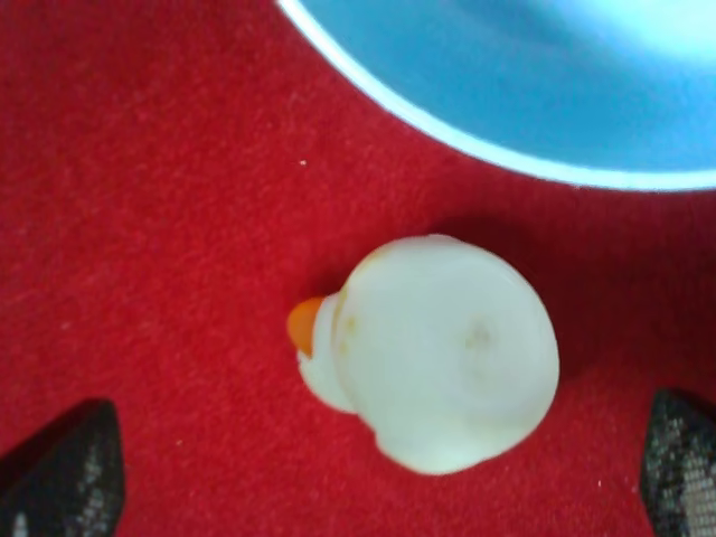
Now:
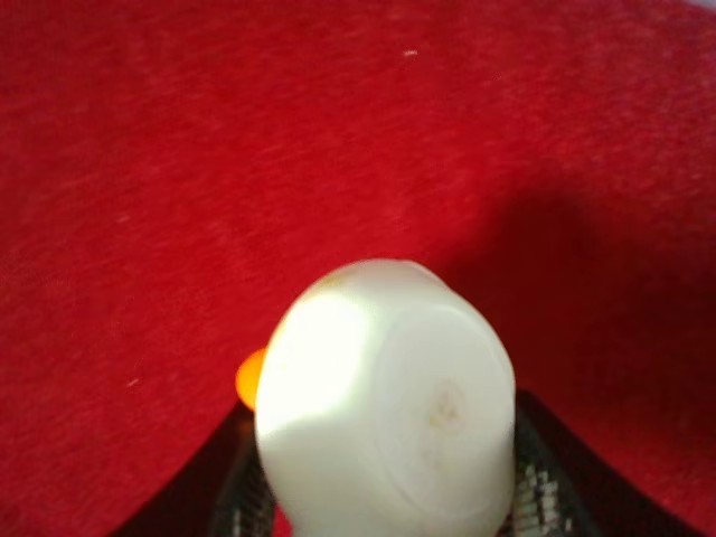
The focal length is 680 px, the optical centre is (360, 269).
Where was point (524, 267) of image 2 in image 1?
hidden
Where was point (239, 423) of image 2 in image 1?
on the gripper
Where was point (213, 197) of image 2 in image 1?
[144, 301]
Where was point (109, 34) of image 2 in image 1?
[35, 165]
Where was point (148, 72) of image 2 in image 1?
[73, 195]
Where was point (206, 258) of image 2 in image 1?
[145, 356]
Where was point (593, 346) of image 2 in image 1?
hidden
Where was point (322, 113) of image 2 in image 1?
[233, 220]
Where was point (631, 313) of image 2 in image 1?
hidden
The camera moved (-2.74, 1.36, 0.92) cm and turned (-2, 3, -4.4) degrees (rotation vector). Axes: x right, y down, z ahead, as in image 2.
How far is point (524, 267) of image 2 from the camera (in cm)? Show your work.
In image 1: hidden, so can't triangulate
Estimated depth ≈ 14.8 cm
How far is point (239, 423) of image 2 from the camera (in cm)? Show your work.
In image 1: it moves with the camera, so can't triangulate
Estimated depth ≈ 9.7 cm
